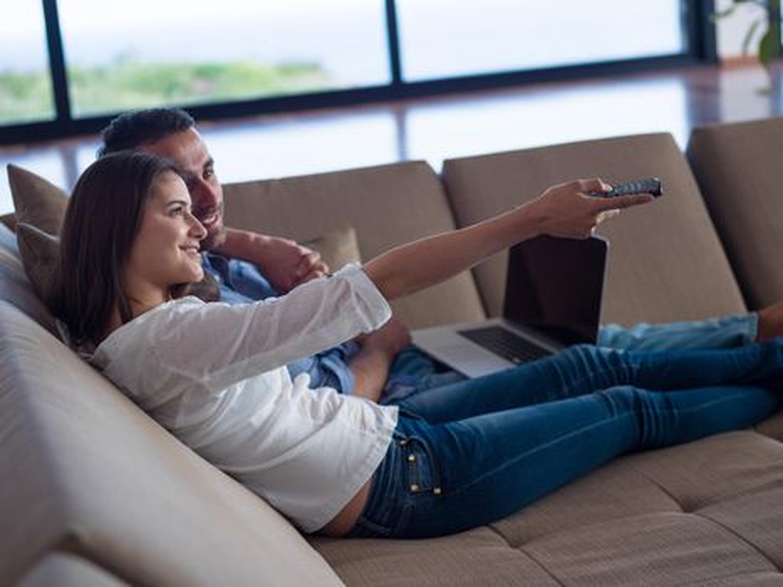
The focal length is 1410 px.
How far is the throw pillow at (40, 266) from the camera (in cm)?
221.9
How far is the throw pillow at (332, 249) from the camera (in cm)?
278.5
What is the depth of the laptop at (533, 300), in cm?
273.6
